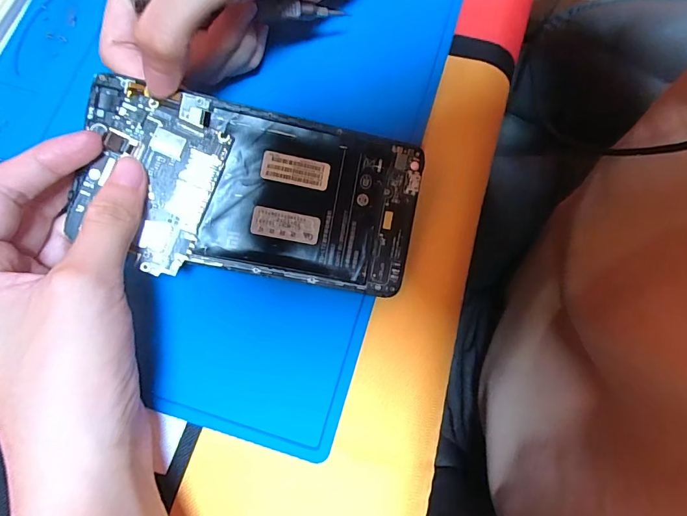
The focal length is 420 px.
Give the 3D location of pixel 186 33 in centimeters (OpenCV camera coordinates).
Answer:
(-5.8, -8.3, 15.4)

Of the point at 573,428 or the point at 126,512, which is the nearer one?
the point at 126,512

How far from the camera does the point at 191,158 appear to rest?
0.180 meters

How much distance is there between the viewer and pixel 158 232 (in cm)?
17.8

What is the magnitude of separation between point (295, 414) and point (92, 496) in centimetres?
8.6

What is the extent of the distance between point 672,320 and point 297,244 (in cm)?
21.9

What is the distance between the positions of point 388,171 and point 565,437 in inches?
10.27

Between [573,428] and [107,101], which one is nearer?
[107,101]

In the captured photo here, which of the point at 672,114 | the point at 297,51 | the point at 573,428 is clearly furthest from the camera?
the point at 573,428

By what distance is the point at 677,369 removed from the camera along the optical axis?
0.720ft

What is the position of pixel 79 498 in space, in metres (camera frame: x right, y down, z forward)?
(-0.078, 0.071, 0.124)

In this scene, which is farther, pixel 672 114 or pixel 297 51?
pixel 672 114

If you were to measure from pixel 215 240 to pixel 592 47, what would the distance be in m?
0.521

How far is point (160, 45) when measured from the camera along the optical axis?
151 mm

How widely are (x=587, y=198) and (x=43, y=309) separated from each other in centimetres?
36.7

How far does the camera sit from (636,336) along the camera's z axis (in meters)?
0.257

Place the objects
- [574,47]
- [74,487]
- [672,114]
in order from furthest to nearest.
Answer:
[574,47] > [672,114] > [74,487]

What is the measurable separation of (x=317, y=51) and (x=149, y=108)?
103mm

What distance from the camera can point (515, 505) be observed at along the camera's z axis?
312 millimetres

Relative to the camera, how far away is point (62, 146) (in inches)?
6.30

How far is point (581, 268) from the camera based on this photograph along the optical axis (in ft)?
1.072

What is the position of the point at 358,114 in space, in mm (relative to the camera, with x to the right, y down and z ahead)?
(9, -82, 238)

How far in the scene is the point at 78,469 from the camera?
125 mm
